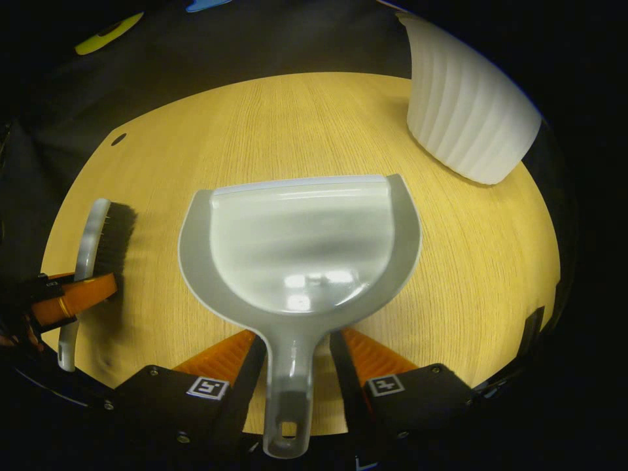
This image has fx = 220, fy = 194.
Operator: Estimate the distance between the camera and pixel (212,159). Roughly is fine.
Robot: 200 mm
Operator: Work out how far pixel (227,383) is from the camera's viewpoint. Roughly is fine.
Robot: 60 mm
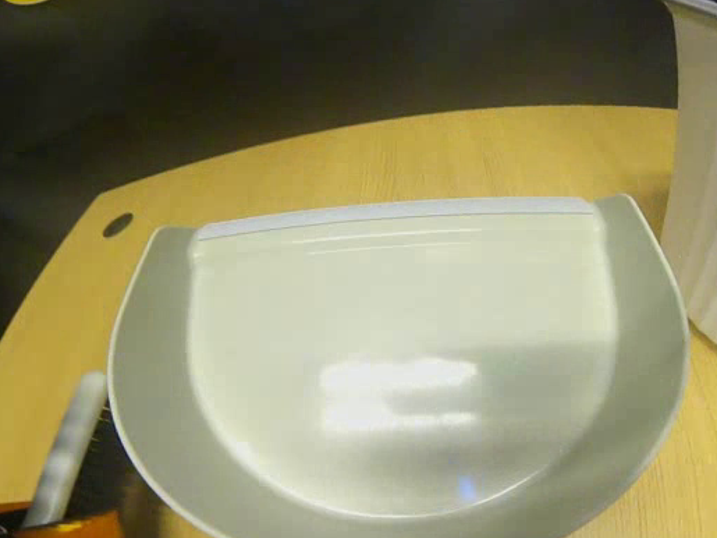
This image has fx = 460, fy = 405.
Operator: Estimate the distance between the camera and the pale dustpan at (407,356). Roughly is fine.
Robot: 161 mm
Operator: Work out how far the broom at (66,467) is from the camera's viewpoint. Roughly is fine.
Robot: 175 mm
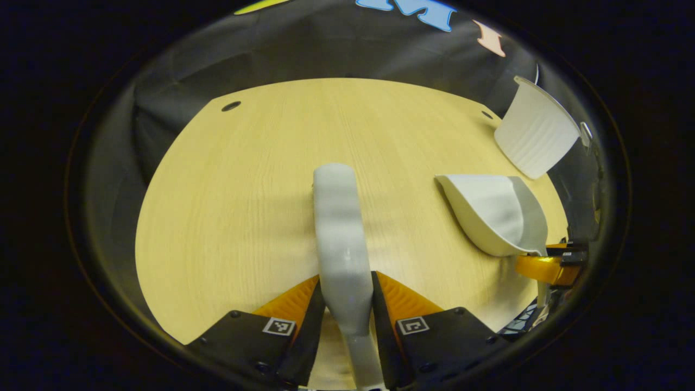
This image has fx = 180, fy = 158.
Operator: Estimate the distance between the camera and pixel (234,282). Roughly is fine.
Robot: 133 mm
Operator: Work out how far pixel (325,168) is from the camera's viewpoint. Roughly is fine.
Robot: 160 mm
